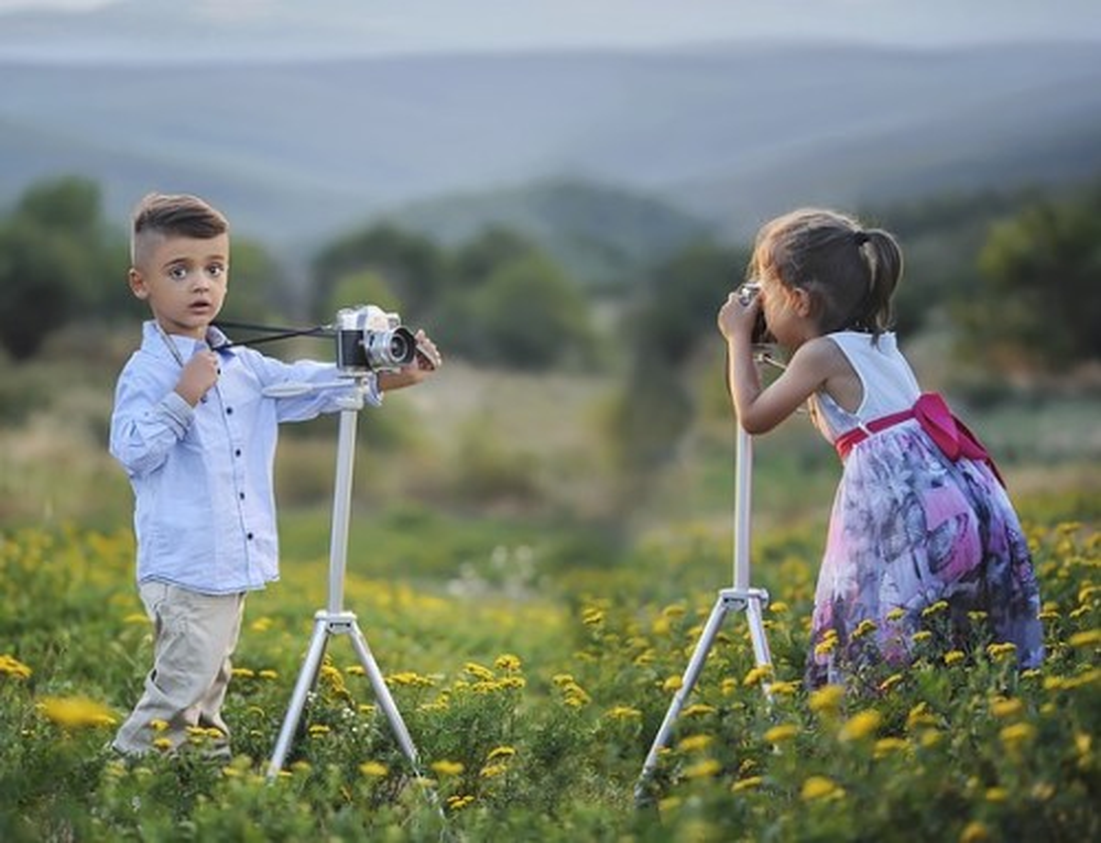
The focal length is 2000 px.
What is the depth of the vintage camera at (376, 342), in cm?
440.2
